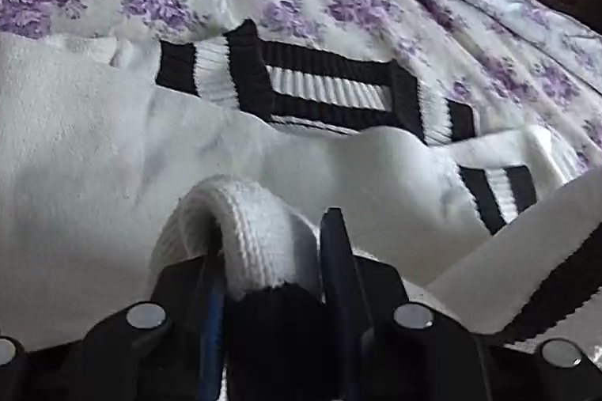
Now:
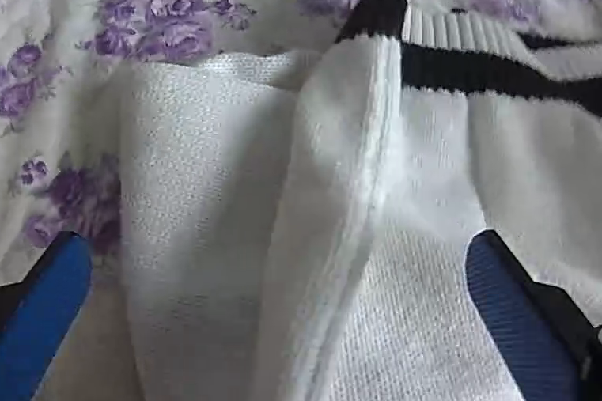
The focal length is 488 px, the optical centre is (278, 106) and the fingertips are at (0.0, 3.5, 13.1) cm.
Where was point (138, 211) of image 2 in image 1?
out of view
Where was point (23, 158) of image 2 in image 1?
out of view
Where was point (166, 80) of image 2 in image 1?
[15, 46]
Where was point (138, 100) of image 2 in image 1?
out of view
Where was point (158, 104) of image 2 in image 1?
[9, 63]
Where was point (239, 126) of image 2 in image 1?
[66, 86]
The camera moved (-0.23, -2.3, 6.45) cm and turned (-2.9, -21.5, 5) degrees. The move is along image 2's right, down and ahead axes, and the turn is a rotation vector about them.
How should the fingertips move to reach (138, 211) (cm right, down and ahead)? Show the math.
In image 1: out of view, so can't triangulate
Depth ≈ 14.5 cm
Right of the camera ≈ -4.4 cm
Down from the camera ≈ 3.3 cm
Offset = (right, down, depth) - fingertips = (-4.4, 3.3, 14.5) - (0.0, 3.5, 13.1) = (-4.4, -0.2, 1.4) cm
Between the fingers? maybe
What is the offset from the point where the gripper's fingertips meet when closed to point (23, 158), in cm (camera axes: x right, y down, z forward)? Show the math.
In image 1: out of view, so can't triangulate
Depth ≈ 17.3 cm
Right of the camera ≈ -10.1 cm
Down from the camera ≈ 2.1 cm
Offset = (right, down, depth) - fingertips = (-10.1, 2.1, 17.3) - (0.0, 3.5, 13.1) = (-10.1, -1.4, 4.2) cm
Between the fingers? no
